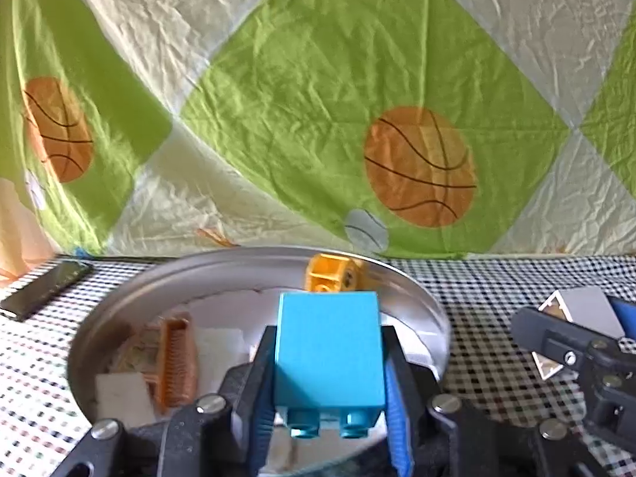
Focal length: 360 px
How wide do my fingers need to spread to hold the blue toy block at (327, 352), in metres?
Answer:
My estimate is 0.031m.
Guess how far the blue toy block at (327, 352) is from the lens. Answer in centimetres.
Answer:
Maybe 10.0cm.
